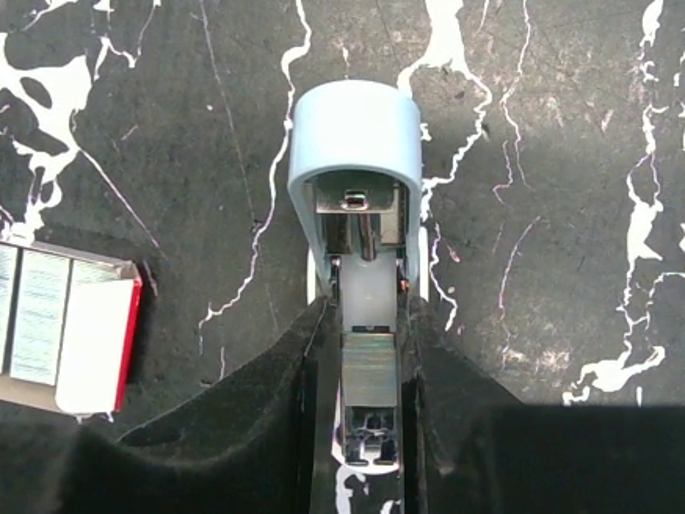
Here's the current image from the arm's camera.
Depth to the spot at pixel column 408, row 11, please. ~165 millimeters.
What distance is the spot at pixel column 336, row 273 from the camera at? ~155 millimeters.
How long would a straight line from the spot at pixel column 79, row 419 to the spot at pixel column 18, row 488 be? ~169 millimeters.
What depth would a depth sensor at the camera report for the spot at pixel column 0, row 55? ~177 millimeters.
